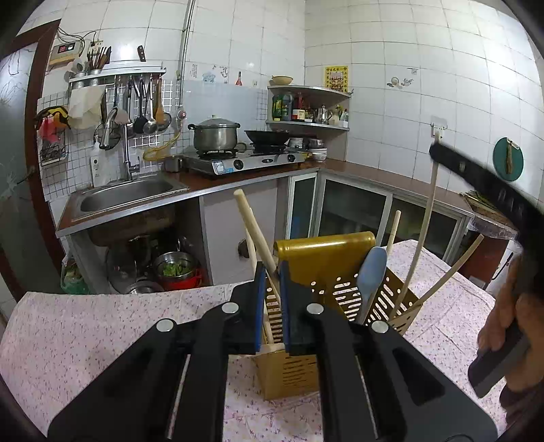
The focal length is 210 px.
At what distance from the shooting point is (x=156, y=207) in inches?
27.58

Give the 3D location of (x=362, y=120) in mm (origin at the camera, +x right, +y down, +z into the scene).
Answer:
(810, -853, 1612)

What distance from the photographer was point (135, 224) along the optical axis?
2.366 ft

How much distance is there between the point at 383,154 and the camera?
1.583 m

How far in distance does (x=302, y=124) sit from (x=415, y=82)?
1.092 meters

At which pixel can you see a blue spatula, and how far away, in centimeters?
[370, 272], 19.9 centimeters

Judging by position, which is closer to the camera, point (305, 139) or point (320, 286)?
point (320, 286)

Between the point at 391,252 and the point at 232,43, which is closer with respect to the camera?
the point at 391,252

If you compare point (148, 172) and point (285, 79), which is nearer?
point (148, 172)

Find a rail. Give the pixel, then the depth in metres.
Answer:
[125, 71], 0.710 metres

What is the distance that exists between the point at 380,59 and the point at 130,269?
8.114ft

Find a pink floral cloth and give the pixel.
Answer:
[84,340]

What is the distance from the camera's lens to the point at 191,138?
1.273 meters

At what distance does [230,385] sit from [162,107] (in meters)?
1.300

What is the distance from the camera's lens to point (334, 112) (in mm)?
1634

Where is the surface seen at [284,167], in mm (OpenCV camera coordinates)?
(78, -302, 1268)

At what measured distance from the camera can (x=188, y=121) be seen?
1.210 metres

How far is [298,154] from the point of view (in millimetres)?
1353

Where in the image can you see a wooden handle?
[253, 224]

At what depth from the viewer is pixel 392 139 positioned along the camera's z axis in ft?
4.856

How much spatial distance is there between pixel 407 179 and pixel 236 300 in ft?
5.614
